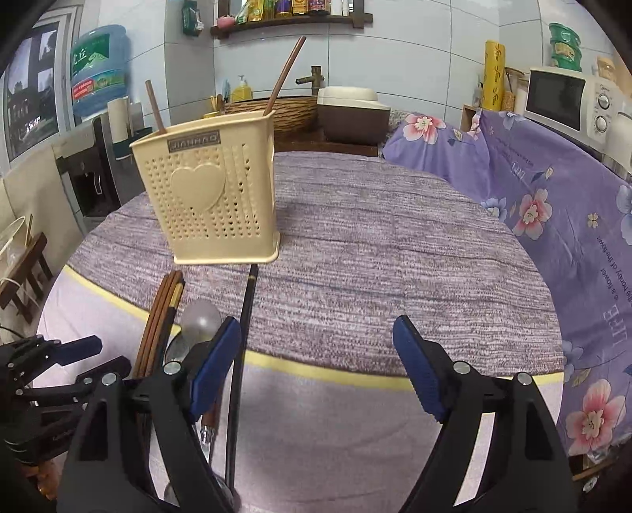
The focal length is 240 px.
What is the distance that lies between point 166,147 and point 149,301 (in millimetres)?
162

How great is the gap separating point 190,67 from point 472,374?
4.150 ft

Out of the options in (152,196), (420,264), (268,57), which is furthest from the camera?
(268,57)

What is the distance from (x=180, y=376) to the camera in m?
0.07

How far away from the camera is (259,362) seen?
0.577 feet

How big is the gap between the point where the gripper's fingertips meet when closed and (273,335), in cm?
8.3

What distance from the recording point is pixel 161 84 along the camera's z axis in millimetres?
631

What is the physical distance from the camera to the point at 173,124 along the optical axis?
75.8 cm

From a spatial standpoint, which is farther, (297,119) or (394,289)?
(297,119)

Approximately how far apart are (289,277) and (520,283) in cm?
28.7

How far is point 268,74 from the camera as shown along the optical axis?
0.93m

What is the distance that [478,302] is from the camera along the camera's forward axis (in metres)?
0.21

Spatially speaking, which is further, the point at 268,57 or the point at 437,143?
the point at 268,57

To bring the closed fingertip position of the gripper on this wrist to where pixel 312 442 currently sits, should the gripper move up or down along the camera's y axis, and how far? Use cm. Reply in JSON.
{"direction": "down", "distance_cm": 8.9}

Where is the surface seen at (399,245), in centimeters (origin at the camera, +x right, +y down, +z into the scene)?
(10.2, -1.2, 28.9)

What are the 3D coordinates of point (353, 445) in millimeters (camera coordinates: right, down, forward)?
(24, 127, 124)

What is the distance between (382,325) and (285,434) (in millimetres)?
122

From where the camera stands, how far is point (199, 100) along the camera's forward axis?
87.8 cm

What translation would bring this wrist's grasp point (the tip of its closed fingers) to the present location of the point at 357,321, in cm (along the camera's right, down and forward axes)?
(3.5, 2.2, 7.8)

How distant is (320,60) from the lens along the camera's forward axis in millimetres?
868

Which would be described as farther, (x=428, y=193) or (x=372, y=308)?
(x=428, y=193)

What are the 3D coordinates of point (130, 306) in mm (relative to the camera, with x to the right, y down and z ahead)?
(-208, 58, 209)

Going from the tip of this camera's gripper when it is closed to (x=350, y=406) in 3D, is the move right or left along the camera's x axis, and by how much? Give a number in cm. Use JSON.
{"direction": "right", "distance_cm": 2.3}

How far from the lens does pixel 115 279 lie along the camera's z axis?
9.38 inches

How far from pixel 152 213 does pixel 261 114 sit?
296 mm

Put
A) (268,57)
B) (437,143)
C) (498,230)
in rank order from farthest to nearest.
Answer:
1. (268,57)
2. (437,143)
3. (498,230)

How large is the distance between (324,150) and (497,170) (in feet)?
2.10
